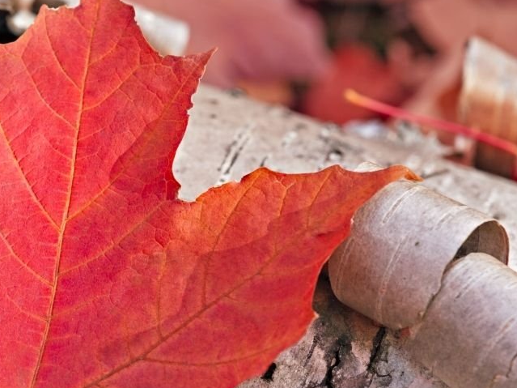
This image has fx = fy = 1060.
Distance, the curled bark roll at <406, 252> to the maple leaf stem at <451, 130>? about 8.4cm
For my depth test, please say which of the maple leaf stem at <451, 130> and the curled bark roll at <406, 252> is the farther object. the maple leaf stem
